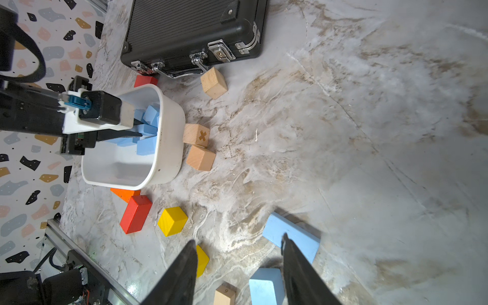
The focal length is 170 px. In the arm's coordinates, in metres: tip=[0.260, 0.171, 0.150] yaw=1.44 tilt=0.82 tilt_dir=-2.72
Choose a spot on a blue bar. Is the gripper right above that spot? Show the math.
Blue bar: at (303, 243)
Going straight down, the gripper lands at: (295, 217)
Gap right in the image ≈ 0.011 m
Gap up in the image ≈ -0.024 m
Image right, in the arm's axes = (cos(yaw), sin(yaw)) = (cos(1.44), sin(1.44)) = (0.130, 0.991)
Image up, in the arm's axes = (-sin(yaw), cos(yaw)) = (-0.991, 0.130)
Move = gap right * image right + gap up * image up = 0.011 * (0.130, 0.991) + (-0.024) * (-0.991, 0.130) = (0.025, 0.008) m
Goal = tip + move = (0.260, 0.171) + (0.025, 0.008) = (0.285, 0.179) m
Length of the move = sqrt(0.025^2 + 0.008^2) = 0.026 m
Lined up (within 0.02 m)? 0.026 >= 0.02, so no
